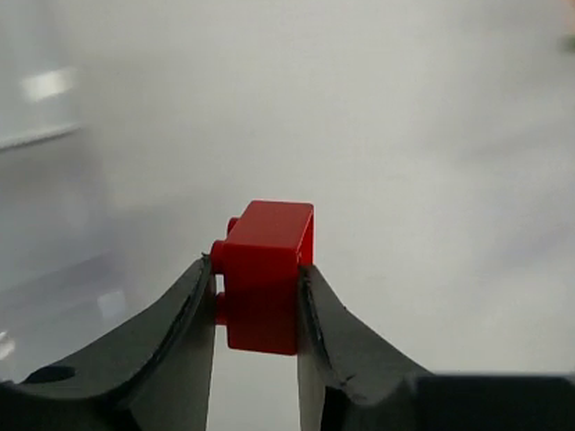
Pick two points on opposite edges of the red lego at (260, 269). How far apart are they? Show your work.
Actual span ~ 4.5 cm
Endpoints: (251, 351), (268, 202)
Span in the image = sqrt((268 - 251)**2 + (351 - 202)**2) = 150 px
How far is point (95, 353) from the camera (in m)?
0.09
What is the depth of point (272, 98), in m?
0.34
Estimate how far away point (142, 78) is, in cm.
29.2
